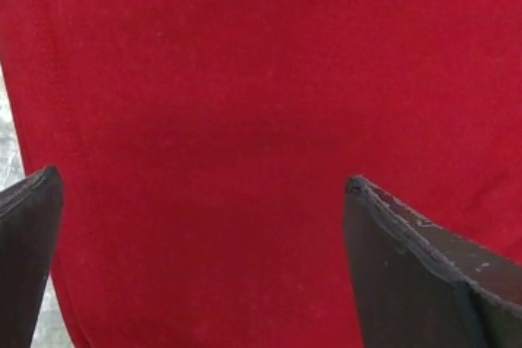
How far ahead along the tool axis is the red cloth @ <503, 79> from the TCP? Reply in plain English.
Along the tool axis, the red cloth @ <503, 79> sits beyond the tool tip by 13.2cm.
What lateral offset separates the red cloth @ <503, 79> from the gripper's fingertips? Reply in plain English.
Relative to the jaws, the side-to-side position of the red cloth @ <503, 79> is 15.5cm to the right.
